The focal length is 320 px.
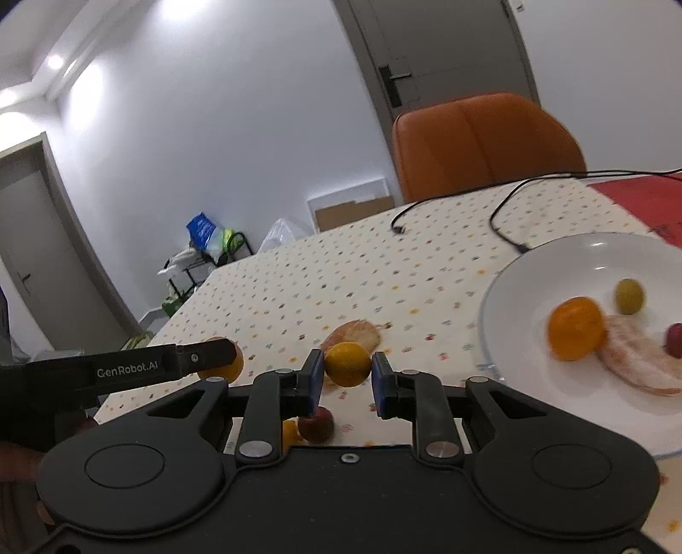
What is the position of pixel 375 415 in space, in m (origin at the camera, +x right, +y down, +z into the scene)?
(0.017, 0.091, 0.203)

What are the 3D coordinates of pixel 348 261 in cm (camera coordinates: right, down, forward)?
(-0.3, -2.7, 42.6)

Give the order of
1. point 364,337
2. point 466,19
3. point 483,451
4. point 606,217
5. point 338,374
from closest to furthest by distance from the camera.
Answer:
1. point 483,451
2. point 338,374
3. point 364,337
4. point 606,217
5. point 466,19

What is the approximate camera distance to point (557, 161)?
57.2cm

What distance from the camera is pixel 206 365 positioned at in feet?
0.560

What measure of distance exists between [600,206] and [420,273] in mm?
272

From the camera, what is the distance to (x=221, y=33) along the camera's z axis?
4.202 feet

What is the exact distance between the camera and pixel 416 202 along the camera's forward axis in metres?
0.508

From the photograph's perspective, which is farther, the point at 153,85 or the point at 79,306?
the point at 79,306

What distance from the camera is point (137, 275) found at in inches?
88.29

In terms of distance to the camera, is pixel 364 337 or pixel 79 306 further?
pixel 79 306

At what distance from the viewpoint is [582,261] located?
0.710 ft

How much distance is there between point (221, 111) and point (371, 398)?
6.101 ft

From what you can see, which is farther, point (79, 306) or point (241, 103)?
point (79, 306)

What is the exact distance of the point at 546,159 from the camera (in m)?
0.583

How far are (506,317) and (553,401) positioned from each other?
0.068 meters

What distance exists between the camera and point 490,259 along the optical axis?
0.309 metres

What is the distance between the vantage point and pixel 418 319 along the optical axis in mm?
273

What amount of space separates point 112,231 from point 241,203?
1291 millimetres

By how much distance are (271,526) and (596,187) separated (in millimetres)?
544

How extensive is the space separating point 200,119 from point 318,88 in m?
0.732

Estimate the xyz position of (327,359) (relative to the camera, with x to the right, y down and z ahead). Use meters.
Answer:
(-0.009, 0.032, 0.129)

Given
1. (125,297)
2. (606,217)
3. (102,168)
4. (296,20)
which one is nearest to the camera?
(606,217)
